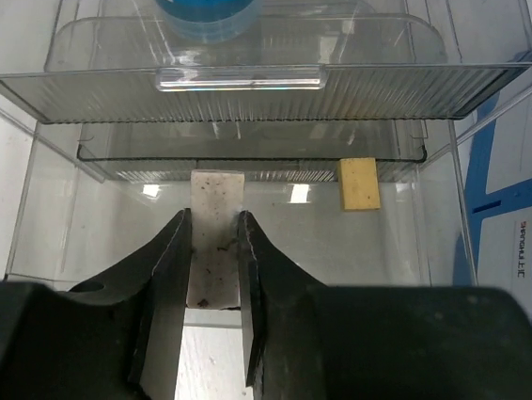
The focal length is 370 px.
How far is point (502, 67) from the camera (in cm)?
15.2
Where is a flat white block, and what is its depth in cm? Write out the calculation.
Position in the image: (216, 188)
Endpoints: (213, 309), (218, 171)
Apparent size = √((218 − 213)² + (309 − 171)²) = 138 px
Actual size ≈ 5.1 cm
Distance from the camera = focal length × actual size ÷ apparent size = 370 × 5.1 ÷ 138 = 13.7 cm
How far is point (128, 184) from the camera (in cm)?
31.1
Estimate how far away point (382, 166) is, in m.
0.26
